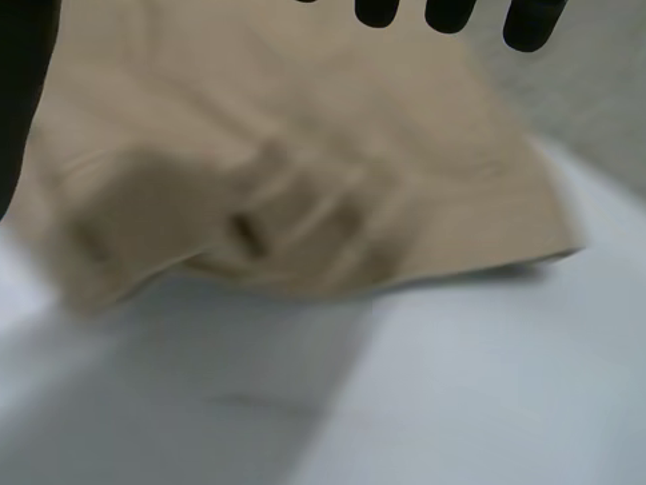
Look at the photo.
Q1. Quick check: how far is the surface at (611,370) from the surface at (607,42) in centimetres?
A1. 37.0 cm

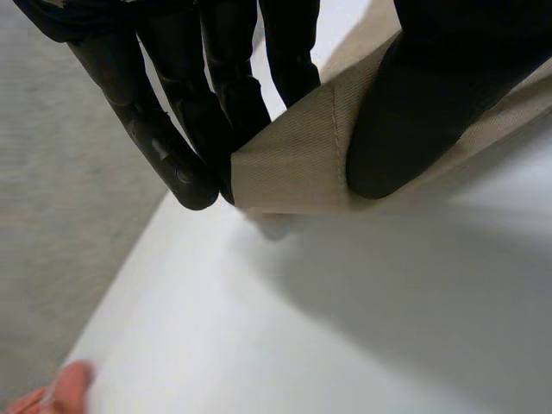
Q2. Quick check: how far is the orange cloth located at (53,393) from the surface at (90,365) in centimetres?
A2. 5.3 cm

